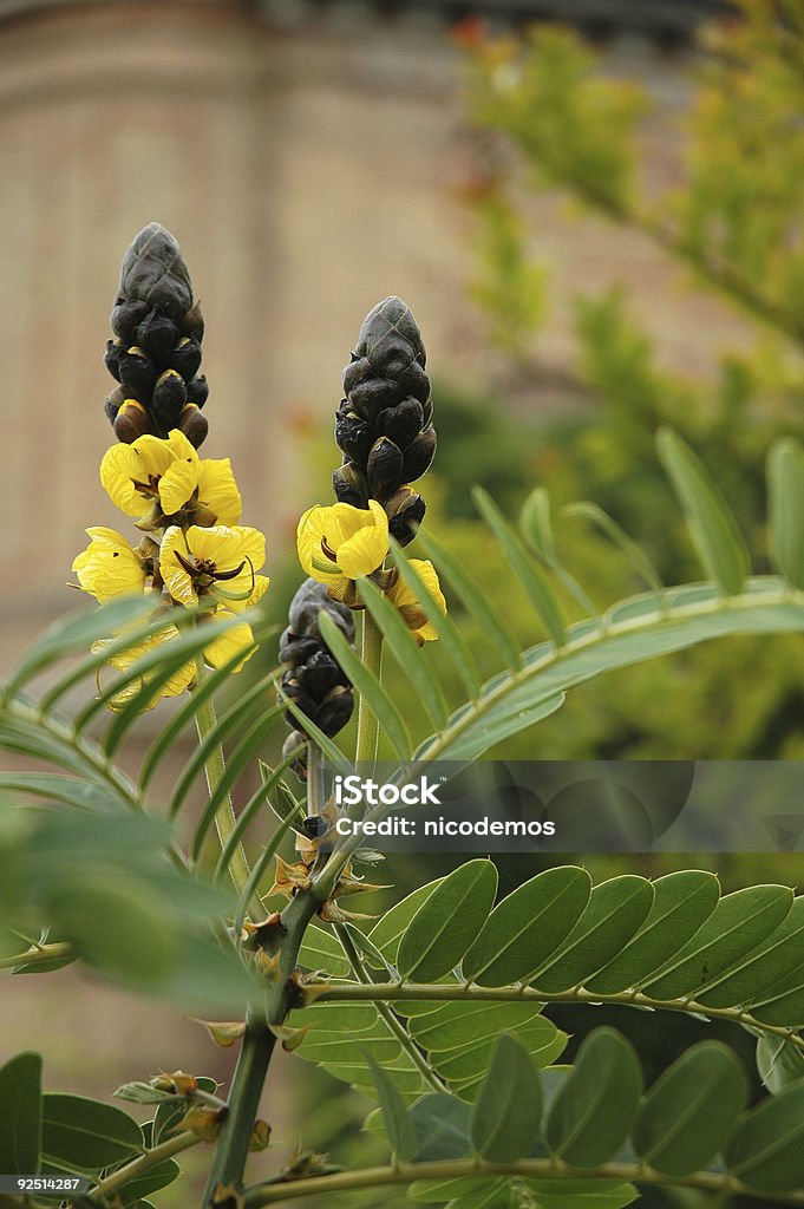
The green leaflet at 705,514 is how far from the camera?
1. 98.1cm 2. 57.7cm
2. 57.7cm

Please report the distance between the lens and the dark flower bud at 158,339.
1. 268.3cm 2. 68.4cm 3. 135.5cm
2. 68.4cm

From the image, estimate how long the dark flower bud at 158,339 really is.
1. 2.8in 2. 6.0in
1. 2.8in

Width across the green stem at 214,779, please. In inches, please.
0.3in.

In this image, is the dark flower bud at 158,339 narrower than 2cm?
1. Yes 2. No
2. No

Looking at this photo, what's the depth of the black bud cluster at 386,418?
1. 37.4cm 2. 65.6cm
2. 65.6cm

